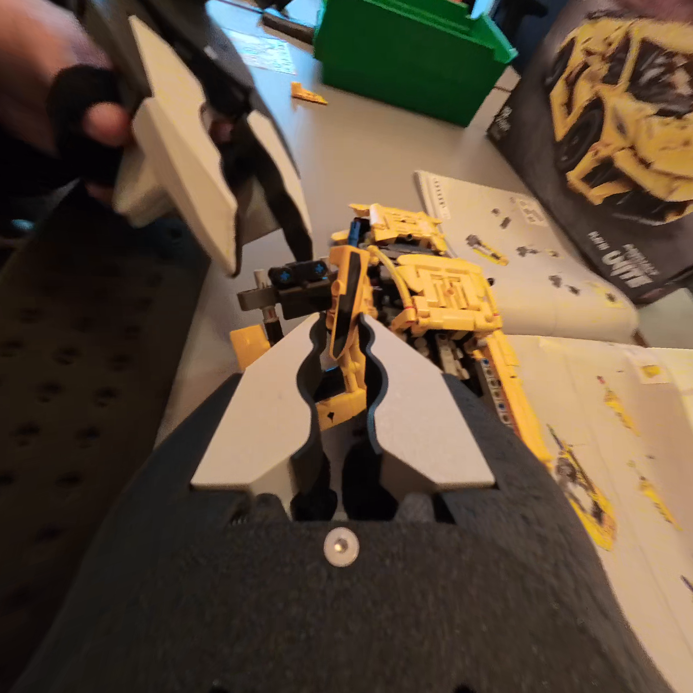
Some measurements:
* **distance from the point at (235,417) to the point at (508,134) (cm):** 62.1
* **depth of the point at (621,82) (cm):** 34.5
* **distance from camera to the point at (222,323) (cm):** 21.8
* **depth reading for the point at (619,194) (cm):** 35.6
* **farther of the point at (235,417) and the point at (508,134):** point at (508,134)
* **distance camera to the point at (430,263) (cm):** 20.6
* **straight-line distance the point at (619,194) to the point at (621,82) (cm):** 12.8
* **range to the point at (613,161) (cm):** 35.9
